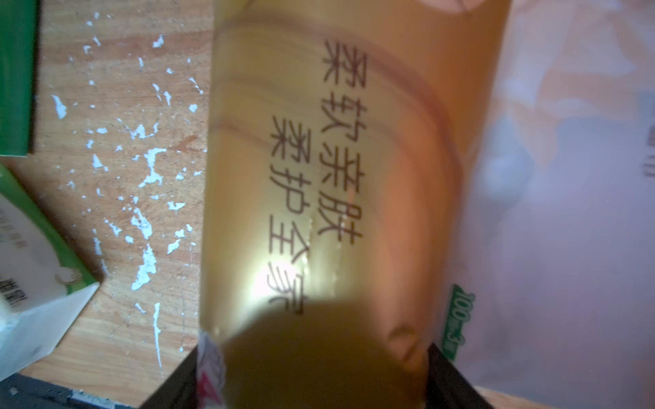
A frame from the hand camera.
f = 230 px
What is the distance between the camera and the white box at (567, 212)?
A: 222 mm B: 74 mm C: 128 mm
B
please estimate depth for pixel (57, 87)
A: 534 mm B: 313 mm C: 183 mm D: 913 mm
C
How far does the white box at (567, 212) sit from pixel (57, 87)?
A: 505 mm B: 132 mm C: 323 mm D: 207 mm
C
Tell me the distance from the viewpoint to pixel (108, 118).
A: 108 mm B: 66 mm C: 176 mm D: 287 mm
C
Q: distance between pixel (519, 359) and pixel (108, 118)?
A: 84 mm B: 152 mm C: 46 mm D: 275 mm
D
Distance, pixel (99, 378) to pixel (153, 347)?
A: 67 mm B: 35 mm C: 18 mm
A
How far off is pixel (86, 23) from whoever took this picture?
A: 79 mm B: 174 mm
B
